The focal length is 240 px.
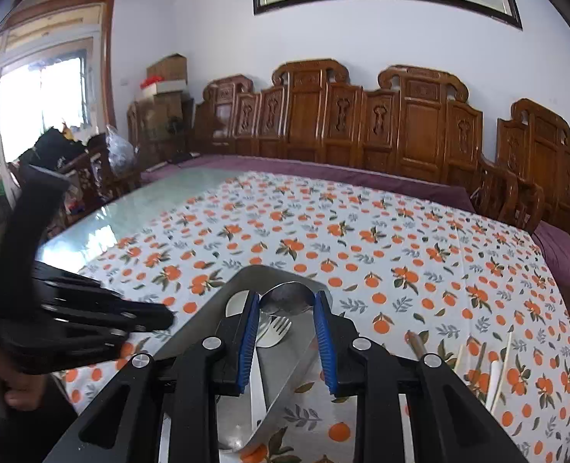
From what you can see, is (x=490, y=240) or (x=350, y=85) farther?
(x=350, y=85)

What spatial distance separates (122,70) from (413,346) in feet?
8.723

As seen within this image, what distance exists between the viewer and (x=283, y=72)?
4.305ft

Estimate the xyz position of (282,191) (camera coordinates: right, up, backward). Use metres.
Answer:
(-0.007, 0.114, -0.666)

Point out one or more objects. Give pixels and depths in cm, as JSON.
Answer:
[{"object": "long-handled metal spoon", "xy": [287, 297], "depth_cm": 11.7}]

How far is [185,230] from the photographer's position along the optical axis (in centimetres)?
49.7

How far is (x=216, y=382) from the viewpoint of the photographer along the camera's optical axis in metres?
0.061

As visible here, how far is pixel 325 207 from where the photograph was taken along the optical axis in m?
0.563

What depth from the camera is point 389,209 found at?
1.780 feet

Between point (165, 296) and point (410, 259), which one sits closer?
point (165, 296)

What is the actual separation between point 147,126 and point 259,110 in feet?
3.254

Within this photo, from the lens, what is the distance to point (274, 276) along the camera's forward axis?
0.959 ft

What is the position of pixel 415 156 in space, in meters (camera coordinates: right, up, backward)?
(0.690, 0.407, -1.079)

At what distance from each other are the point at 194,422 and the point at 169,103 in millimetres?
2205

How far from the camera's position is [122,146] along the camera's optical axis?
150.8 centimetres

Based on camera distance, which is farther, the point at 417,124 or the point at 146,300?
the point at 417,124

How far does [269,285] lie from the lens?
0.978 feet

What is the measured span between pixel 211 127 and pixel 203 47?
0.820 metres
